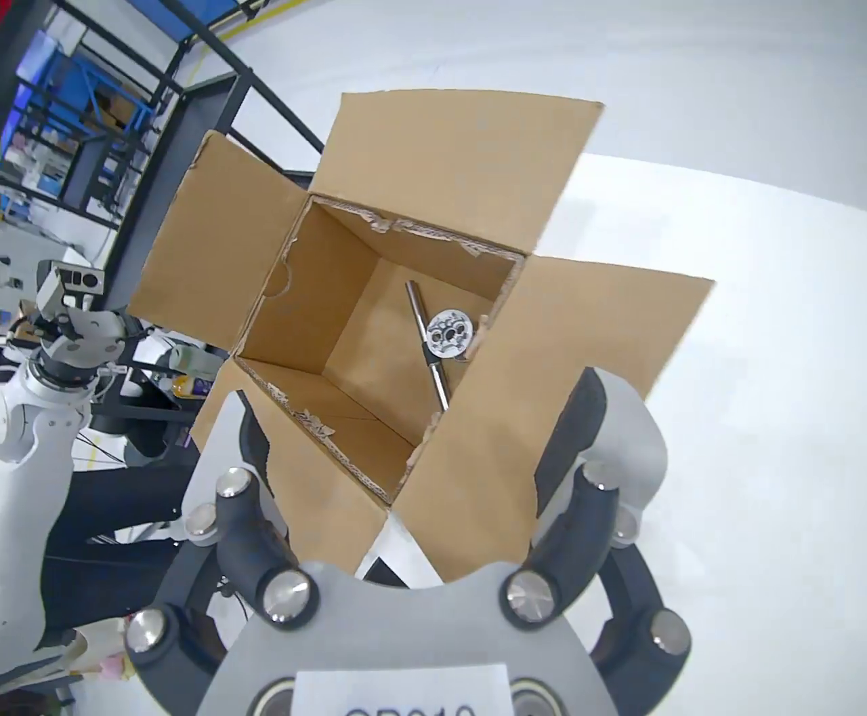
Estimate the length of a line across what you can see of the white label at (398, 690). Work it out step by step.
Real size ≈ 3.2 cm
Edges: (294, 690), (510, 690)
Size in pixels = 510 − 294 = 216 px
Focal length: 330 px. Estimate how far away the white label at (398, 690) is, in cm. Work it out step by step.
Distance from the camera = focal length × real size / size in pixels = 330 × 3.2 / 216 = 4.9 cm
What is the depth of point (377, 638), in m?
0.053
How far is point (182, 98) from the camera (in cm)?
76.2
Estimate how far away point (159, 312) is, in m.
0.374
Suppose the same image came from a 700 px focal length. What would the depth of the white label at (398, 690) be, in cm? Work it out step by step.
Distance from the camera = focal length × real size / size in pixels = 700 × 3.2 / 216 = 10.4 cm
